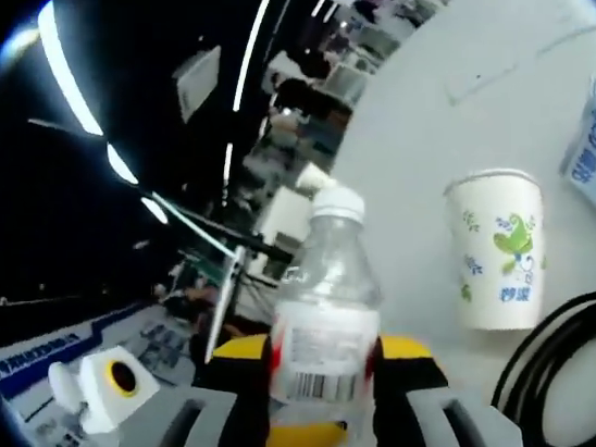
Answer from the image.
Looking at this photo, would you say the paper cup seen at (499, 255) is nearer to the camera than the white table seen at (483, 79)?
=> Yes
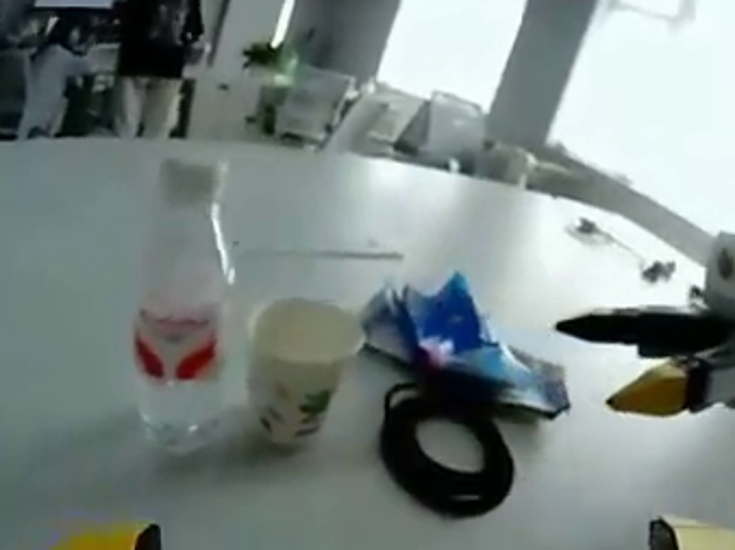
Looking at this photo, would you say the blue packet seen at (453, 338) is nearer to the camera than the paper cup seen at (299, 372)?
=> No
